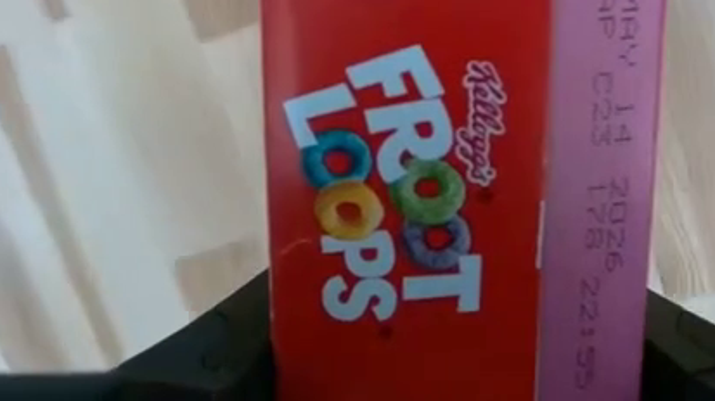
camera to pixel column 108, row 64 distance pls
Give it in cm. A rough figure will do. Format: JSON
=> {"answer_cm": 21}
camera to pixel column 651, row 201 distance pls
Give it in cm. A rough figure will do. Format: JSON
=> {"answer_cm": 6}
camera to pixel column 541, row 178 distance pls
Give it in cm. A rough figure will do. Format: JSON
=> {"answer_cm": 6}
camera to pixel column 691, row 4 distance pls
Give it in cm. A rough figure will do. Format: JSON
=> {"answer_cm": 18}
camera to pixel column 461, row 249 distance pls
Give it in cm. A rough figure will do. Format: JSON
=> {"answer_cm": 6}
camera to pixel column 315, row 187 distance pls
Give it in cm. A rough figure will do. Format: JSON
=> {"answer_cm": 6}
